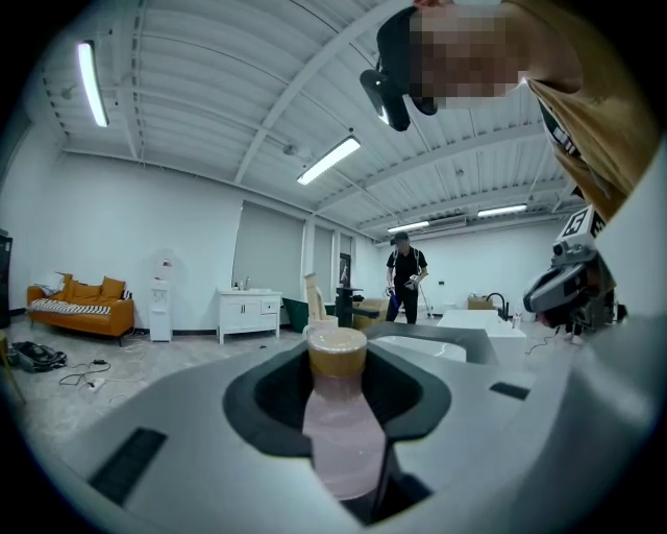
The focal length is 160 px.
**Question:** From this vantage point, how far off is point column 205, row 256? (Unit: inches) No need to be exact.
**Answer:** 86 inches

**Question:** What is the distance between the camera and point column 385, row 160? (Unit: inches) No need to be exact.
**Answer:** 83 inches

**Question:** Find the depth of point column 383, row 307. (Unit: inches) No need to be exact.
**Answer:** 125 inches

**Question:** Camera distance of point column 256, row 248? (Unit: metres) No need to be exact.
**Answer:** 2.89 metres

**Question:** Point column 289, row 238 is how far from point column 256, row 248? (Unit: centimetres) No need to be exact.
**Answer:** 79 centimetres

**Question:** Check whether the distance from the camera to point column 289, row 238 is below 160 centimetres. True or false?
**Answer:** False

